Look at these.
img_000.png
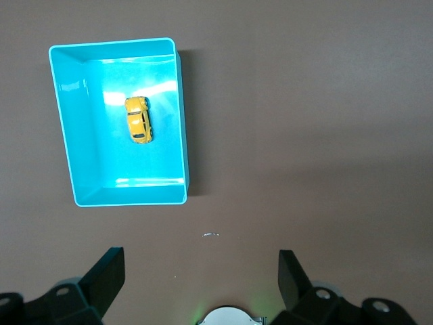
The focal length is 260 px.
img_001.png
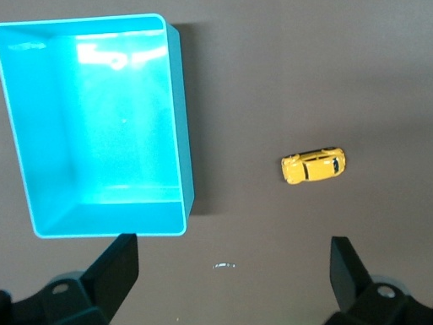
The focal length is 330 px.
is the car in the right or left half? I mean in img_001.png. Right
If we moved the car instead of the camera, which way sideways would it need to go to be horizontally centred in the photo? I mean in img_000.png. Right
